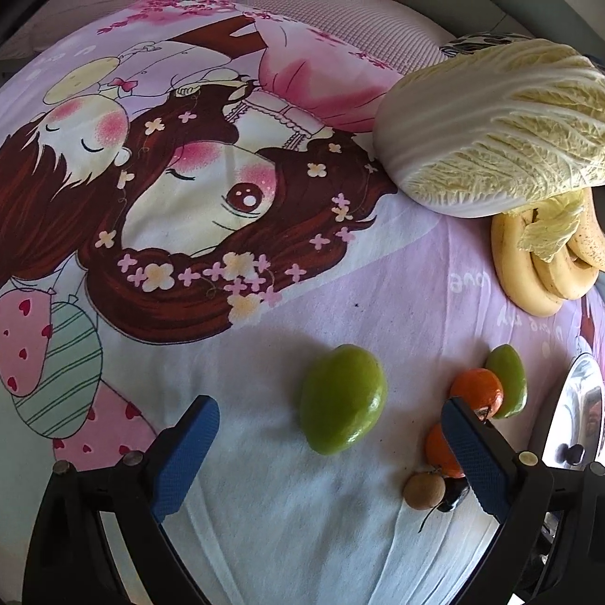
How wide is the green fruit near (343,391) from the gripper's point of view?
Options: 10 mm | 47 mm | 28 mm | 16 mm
47 mm

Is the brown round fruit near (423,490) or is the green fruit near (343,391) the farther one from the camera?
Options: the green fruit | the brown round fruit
the brown round fruit

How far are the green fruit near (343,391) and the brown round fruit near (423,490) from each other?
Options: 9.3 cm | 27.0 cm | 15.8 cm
9.3 cm

